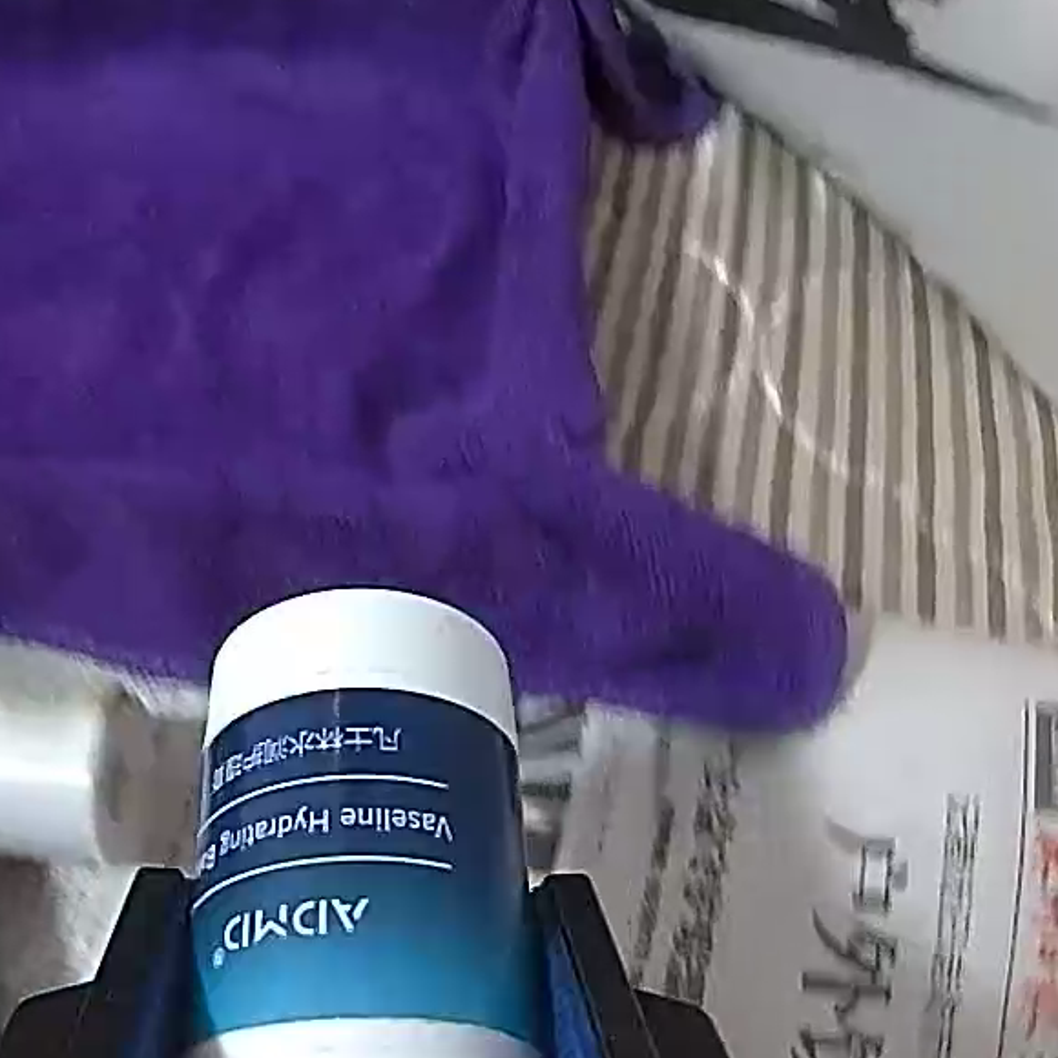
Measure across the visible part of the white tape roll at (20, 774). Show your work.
Physical span ≈ 2.7 cm
Edges: (29, 857), (37, 693)
Span in pixels = √((37 − 29)² + (857 − 693)²) = 164 px
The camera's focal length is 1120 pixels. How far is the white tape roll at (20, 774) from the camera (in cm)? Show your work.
Depth = focal length × physical span / span in pixels = 1120 × 2.7 / 164 = 18.4 cm
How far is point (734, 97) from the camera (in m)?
0.274
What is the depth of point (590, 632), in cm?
18.3
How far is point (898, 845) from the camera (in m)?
0.172
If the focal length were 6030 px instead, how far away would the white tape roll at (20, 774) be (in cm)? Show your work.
Depth = focal length × physical span / span in pixels = 6030 × 2.7 / 164 = 99.3 cm
